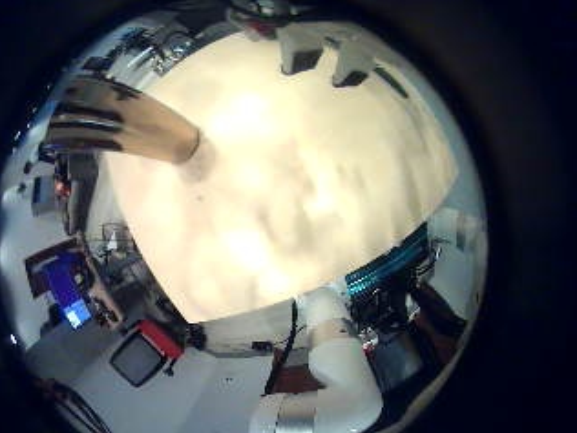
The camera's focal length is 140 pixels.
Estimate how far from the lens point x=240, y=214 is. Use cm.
about 25.9 centimeters

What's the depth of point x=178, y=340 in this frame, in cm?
about 62.7 centimeters

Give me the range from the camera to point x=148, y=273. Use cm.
about 104.6 centimeters

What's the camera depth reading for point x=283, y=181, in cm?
about 25.9 centimeters

